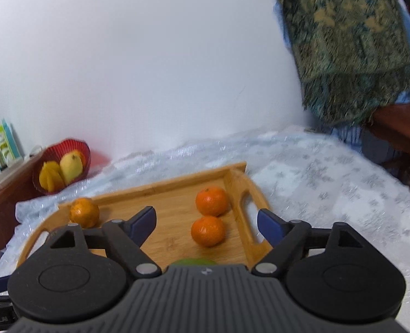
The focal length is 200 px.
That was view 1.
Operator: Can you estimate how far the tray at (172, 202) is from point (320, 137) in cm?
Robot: 37.7 cm
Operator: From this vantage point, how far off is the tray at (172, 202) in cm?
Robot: 31.2 cm
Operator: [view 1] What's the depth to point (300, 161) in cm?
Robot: 35.7 cm
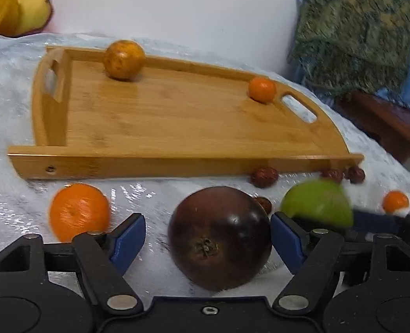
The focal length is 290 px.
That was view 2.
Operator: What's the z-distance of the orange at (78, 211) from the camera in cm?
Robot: 16.0 cm
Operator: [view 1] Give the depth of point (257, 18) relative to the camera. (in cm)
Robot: 50.2 cm
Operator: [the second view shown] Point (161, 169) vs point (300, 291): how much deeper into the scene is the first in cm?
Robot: 16.2 cm
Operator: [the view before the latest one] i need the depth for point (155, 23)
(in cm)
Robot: 49.8 cm
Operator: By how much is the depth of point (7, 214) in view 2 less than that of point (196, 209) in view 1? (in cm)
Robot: 12.1 cm
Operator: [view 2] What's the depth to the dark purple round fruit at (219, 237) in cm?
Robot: 12.6 cm
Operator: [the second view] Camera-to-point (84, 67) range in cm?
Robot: 36.0 cm
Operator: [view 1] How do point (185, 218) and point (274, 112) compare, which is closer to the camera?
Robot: Point (185, 218)
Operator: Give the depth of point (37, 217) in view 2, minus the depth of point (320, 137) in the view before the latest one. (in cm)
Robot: -26.7 cm
